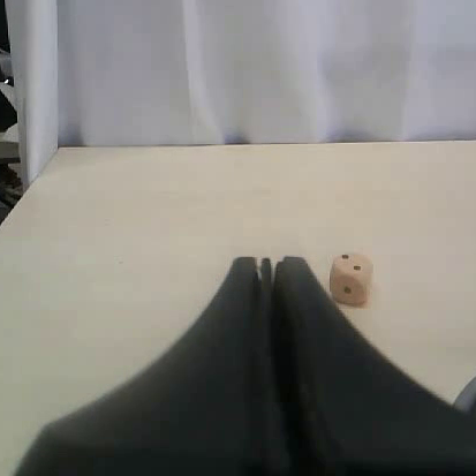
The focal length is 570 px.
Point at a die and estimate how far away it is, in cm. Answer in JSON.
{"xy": [349, 279], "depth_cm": 42.3}
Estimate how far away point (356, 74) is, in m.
0.66
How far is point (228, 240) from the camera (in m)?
0.51
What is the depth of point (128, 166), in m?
0.65
